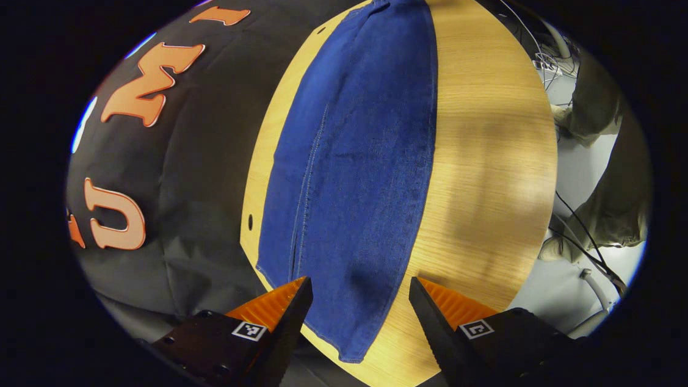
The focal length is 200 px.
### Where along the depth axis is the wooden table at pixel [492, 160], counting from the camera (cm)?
12.8

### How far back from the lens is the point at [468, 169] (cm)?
14.5

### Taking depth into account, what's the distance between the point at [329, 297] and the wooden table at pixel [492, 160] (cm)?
28.9

